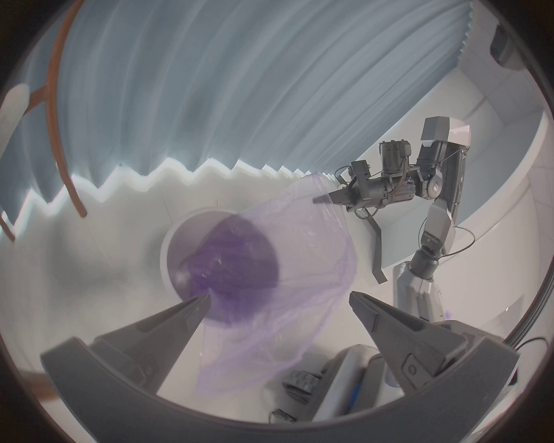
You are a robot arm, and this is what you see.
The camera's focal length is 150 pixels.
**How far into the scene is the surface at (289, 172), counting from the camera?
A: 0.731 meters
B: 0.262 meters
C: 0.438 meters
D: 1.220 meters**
D

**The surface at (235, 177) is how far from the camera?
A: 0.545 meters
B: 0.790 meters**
B

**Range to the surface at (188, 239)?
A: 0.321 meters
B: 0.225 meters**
A

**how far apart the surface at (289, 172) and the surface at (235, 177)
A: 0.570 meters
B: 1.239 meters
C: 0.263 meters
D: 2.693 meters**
A

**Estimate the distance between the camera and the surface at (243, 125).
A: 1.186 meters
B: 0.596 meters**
B

